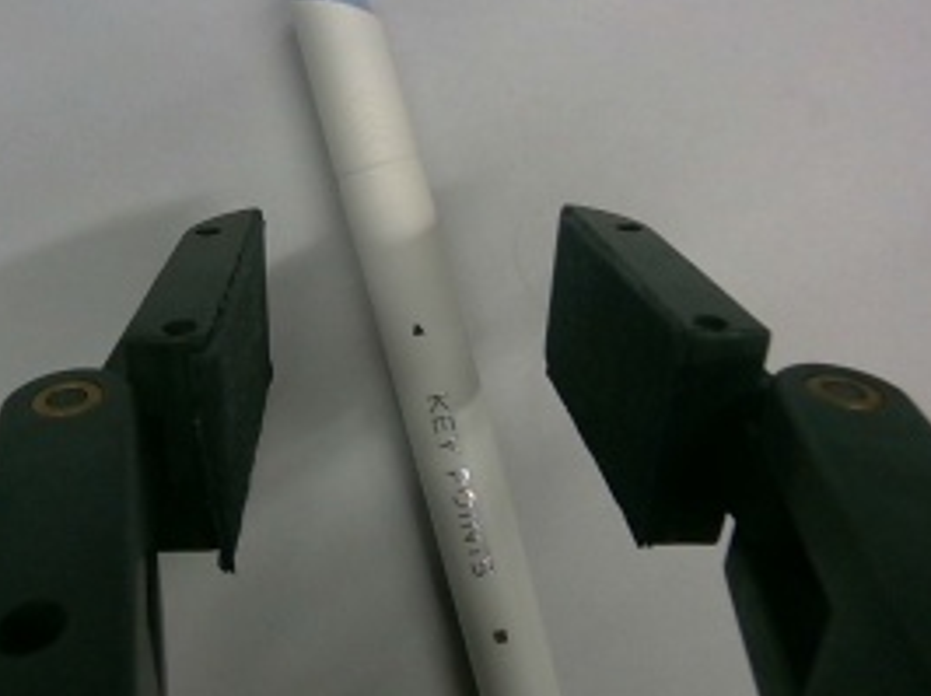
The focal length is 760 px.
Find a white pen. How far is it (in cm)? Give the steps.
Pixel: (341, 36)
Edges: (390, 363), (464, 342)
Apparent size = sqrt((464 - 390)**2 + (363 - 342)**2) = 77 px
Real size ~ 1.1 cm
Depth = focal length * real size / apparent size = 760 * 1.1 / 77 = 10.9 cm
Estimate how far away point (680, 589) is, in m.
0.132
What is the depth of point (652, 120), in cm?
13.0
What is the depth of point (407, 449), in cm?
12.1
